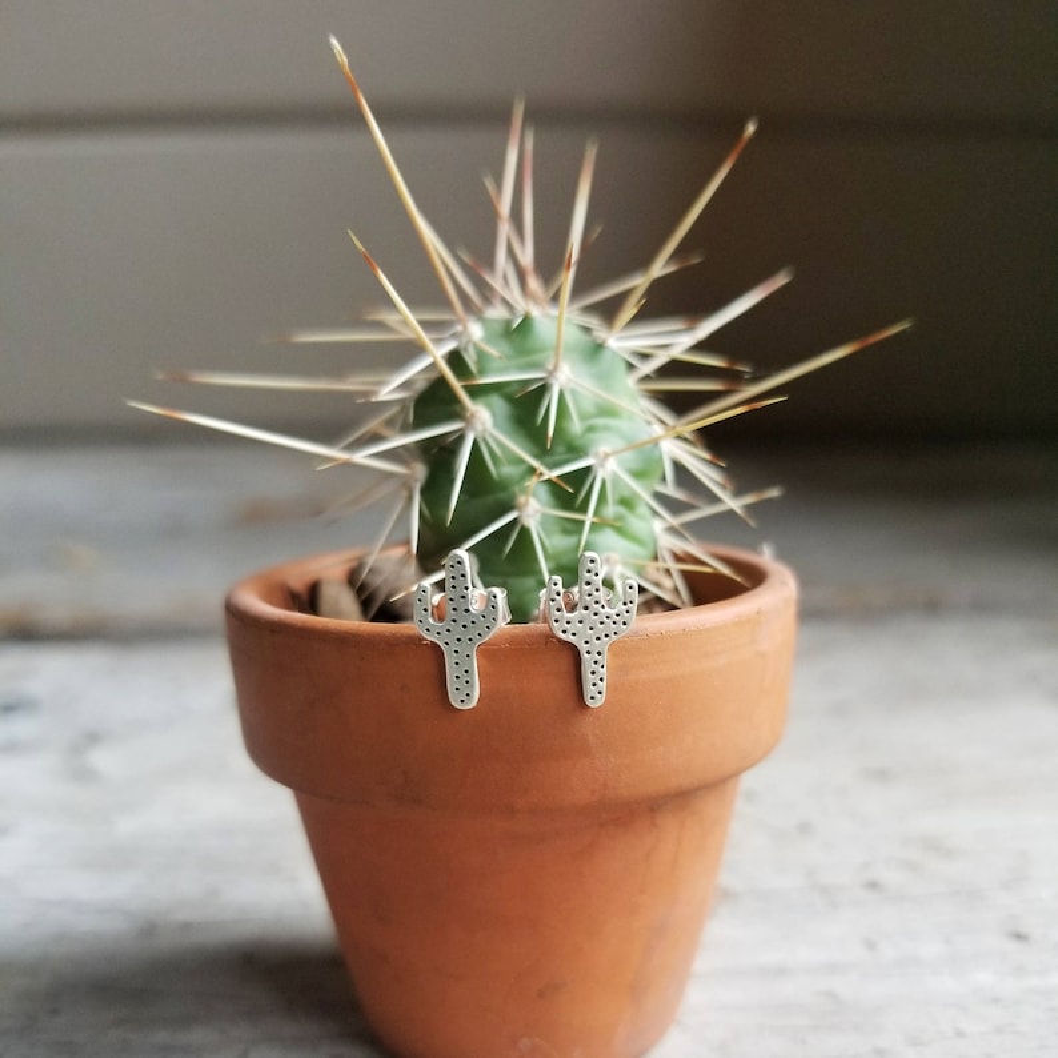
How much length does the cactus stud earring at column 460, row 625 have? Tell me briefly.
Probably 0.012 m.
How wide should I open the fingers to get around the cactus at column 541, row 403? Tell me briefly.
Around 0.049 m across.
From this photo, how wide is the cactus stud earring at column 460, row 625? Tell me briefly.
Around 0.007 m across.
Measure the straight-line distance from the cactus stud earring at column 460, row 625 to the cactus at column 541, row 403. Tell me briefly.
Around 0.022 m.
